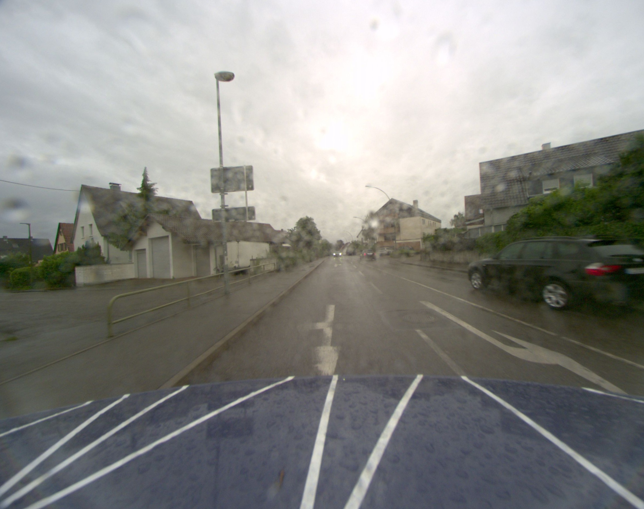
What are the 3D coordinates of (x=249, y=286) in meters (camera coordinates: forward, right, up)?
(11.83, -3.28, -1.49)

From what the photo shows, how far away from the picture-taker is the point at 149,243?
2154 cm

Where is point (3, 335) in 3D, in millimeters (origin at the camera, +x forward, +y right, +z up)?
(6802, -7925, -2011)

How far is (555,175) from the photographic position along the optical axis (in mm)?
16391

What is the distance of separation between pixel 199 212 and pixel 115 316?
106 ft

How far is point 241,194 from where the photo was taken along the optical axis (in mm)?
9094

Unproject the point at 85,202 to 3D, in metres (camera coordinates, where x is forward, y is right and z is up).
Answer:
(28.56, -25.42, 5.65)

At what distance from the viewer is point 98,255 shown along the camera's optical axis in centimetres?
2185

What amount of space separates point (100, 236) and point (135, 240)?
7.56 metres

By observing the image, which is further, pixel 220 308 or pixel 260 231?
pixel 260 231

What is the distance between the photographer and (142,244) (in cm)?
2202

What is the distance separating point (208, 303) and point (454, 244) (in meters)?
16.8

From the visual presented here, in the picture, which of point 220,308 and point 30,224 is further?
point 30,224

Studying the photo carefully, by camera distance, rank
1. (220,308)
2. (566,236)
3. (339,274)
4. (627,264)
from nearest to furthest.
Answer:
(627,264)
(220,308)
(566,236)
(339,274)

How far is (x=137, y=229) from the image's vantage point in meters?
21.1

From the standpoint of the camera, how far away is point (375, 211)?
52112mm

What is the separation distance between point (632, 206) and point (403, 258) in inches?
807

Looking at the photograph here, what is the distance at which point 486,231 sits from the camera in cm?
1440

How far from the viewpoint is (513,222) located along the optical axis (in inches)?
468

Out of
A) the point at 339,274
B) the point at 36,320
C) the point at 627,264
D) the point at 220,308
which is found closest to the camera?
the point at 627,264

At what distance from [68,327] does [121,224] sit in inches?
883

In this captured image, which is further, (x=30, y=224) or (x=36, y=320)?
(x=30, y=224)

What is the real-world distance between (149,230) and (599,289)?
84.6ft
